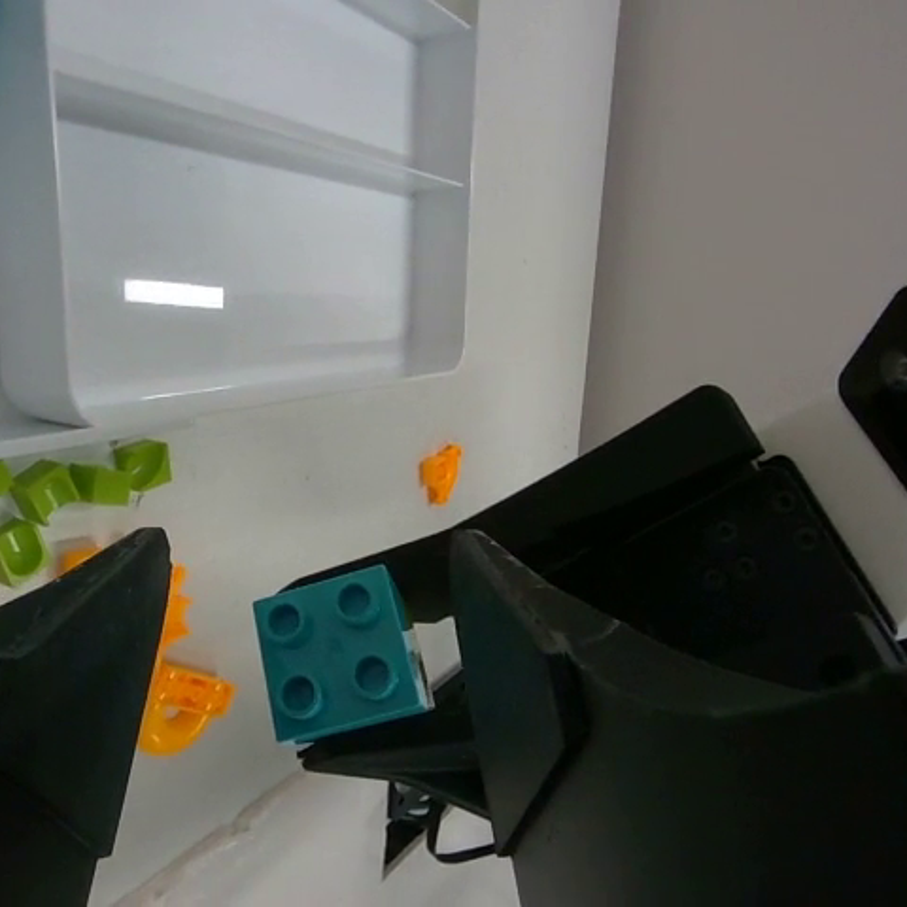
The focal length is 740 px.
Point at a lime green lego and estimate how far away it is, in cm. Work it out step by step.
Position in the image: (14, 548)
Edges: (0, 525), (27, 579)
Apparent size = √((27 - 0)² + (579 - 525)²) = 60 px
Real size ≈ 2.0 cm
Depth = focal length · real size / apparent size = 740 · 2.0 / 60 = 24.7 cm
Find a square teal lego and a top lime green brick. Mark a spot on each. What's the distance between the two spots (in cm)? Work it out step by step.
Square teal lego: pixel (337, 641), depth ≈ 16.2 cm
Top lime green brick: pixel (144, 458), depth ≈ 28.2 cm
Offset in the image plane ≈ 8.6 cm
Depth offset = 28.2 - 16.2 = 12.0 cm
Total distance = √(offset in the image plane² + depth offset²) = √(8.6² + 12.0²) = 14.8 cm
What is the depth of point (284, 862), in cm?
40.9
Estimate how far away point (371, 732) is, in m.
0.16
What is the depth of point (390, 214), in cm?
40.5
